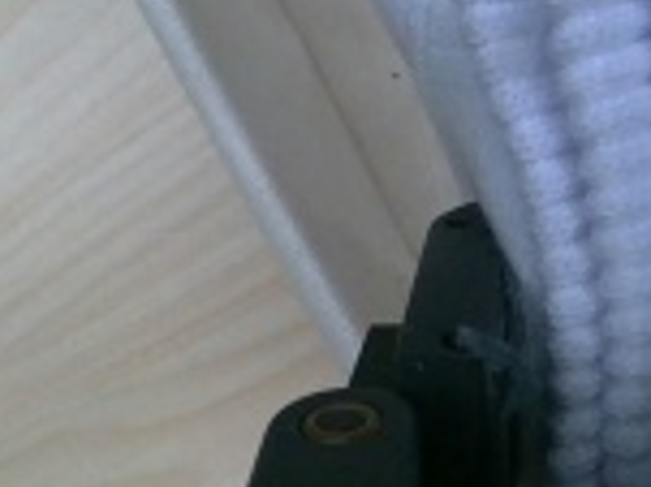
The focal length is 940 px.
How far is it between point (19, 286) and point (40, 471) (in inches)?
1.90

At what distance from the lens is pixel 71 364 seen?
0.854ft

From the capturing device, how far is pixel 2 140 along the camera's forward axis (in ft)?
0.856

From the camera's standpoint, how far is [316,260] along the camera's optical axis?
0.458ft

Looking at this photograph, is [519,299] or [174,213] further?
[174,213]

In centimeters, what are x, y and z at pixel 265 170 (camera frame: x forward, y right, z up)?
(14.1, -0.8, 1.1)

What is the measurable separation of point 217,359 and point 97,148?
0.062m

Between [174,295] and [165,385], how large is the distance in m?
0.023

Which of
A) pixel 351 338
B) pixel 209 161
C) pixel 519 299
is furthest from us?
pixel 209 161

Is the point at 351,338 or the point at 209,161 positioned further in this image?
the point at 209,161

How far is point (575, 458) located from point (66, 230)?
194 mm

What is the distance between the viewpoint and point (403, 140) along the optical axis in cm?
22.8

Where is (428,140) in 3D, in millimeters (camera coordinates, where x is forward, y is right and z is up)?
(227, 25, 25)

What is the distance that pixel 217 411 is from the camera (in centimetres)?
25.3

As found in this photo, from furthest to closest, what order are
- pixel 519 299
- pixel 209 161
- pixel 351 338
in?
pixel 209 161 → pixel 351 338 → pixel 519 299

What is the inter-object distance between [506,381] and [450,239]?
0.082ft

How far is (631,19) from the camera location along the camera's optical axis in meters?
0.080

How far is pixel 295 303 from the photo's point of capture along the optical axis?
0.810 ft

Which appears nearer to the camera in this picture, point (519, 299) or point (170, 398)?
point (519, 299)

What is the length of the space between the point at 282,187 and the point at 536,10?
0.064m

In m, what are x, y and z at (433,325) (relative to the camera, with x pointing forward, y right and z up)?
(0.083, 0.010, -0.007)

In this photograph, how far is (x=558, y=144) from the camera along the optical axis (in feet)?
0.275

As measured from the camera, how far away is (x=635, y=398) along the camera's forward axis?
84 millimetres
